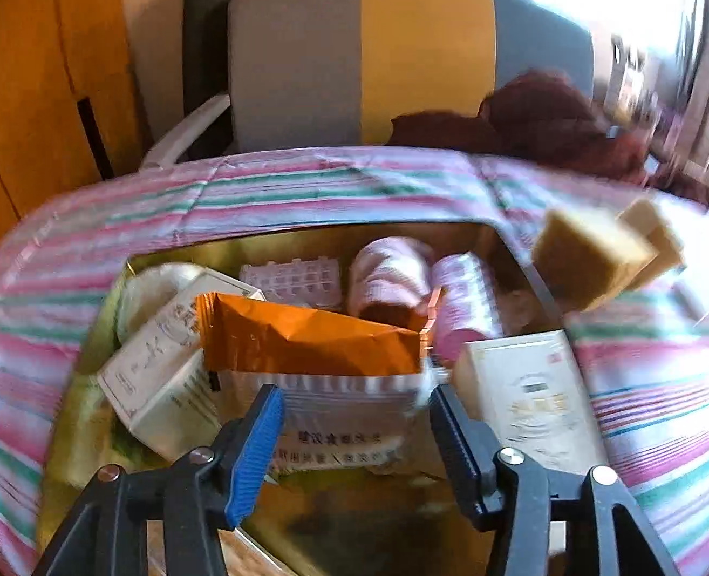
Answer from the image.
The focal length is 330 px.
Locate the orange packet with one point.
column 311, row 339

Who is nearer to the camera, pixel column 477, row 169 or the white box at column 159, row 374?
Looks like the white box at column 159, row 374.

What's the as-the-crow-flies distance from pixel column 597, row 306 to pixel column 267, row 96?
roughly 879 millimetres

